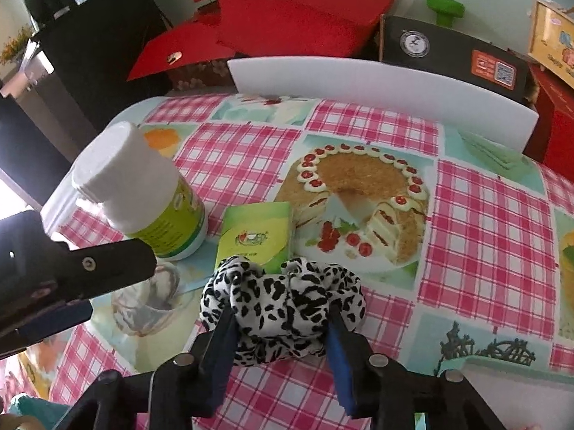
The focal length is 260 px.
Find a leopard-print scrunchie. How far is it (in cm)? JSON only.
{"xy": [285, 304], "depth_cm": 11.3}
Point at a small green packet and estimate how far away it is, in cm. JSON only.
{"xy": [256, 232], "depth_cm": 15.7}
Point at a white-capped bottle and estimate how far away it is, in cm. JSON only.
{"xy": [137, 185], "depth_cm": 12.5}
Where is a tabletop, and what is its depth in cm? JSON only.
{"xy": [485, 215], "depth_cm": 14.8}
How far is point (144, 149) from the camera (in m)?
0.124
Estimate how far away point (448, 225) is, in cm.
15.3
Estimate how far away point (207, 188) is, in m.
0.219
